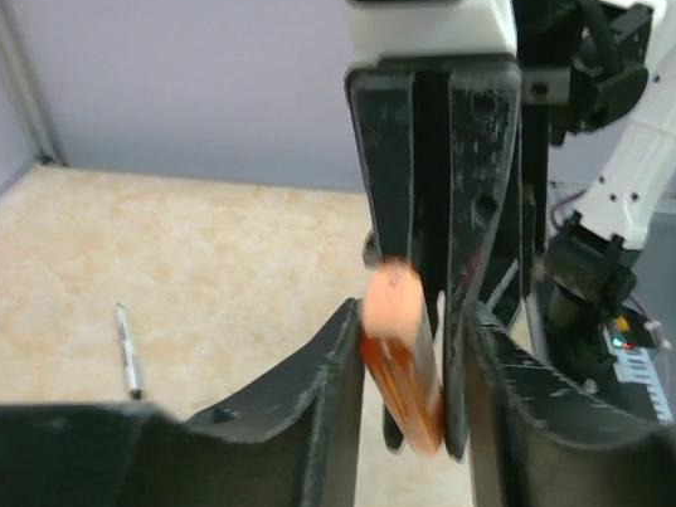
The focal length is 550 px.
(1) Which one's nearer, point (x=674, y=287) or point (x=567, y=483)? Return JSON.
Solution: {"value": "point (x=567, y=483)"}
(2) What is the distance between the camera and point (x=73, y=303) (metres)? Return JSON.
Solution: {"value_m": 0.648}
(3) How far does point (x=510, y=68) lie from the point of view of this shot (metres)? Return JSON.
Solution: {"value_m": 0.166}
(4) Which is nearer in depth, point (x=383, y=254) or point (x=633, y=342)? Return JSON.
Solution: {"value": "point (x=383, y=254)"}
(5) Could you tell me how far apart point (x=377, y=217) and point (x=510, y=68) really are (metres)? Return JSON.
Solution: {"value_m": 0.065}
